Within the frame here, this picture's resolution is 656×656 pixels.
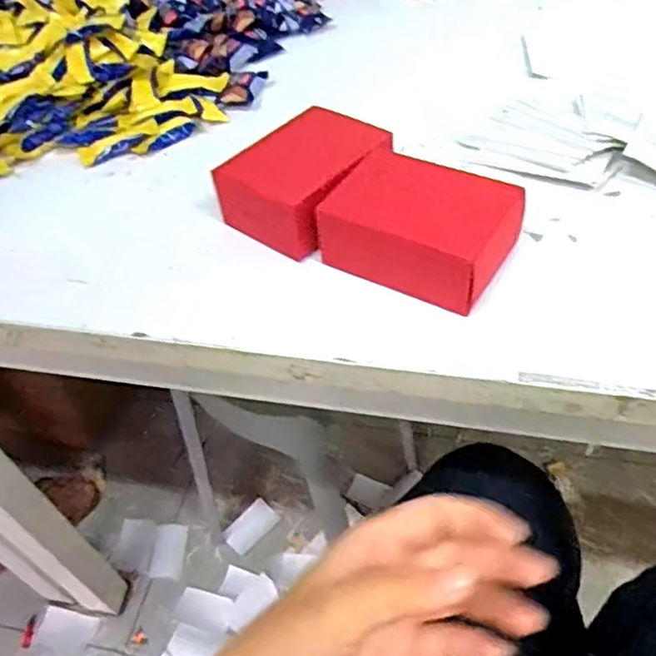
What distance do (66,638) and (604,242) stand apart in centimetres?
97.2

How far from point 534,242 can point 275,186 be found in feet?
0.574

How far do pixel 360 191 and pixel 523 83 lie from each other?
242 mm

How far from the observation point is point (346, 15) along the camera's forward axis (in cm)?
69.9

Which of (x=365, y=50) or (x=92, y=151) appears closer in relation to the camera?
(x=92, y=151)

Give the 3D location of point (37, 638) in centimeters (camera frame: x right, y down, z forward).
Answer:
(-44.0, 47.1, 99.5)

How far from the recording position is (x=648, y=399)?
0.351 m

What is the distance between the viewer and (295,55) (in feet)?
2.109

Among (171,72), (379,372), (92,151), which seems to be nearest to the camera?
(379,372)

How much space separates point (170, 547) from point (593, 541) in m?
0.681

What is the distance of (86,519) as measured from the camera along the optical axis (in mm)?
1105

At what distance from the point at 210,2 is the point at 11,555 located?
2.507 feet

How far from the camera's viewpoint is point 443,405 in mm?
396

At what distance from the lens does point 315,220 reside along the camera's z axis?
417 mm

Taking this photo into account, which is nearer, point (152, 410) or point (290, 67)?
point (290, 67)

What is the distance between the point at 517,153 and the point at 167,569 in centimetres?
87.1

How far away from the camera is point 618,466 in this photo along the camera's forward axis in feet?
3.503

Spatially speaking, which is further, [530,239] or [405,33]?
[405,33]

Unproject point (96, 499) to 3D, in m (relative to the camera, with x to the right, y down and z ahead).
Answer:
(-0.410, 0.305, 1.166)

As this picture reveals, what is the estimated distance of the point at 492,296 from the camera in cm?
40.9

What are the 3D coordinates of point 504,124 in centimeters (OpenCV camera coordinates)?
(13.8, -16.0, 51.5)

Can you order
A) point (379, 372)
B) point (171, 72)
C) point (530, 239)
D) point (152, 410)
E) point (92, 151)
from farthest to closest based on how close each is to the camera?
point (152, 410)
point (171, 72)
point (92, 151)
point (530, 239)
point (379, 372)

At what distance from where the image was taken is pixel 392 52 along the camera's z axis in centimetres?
63.5
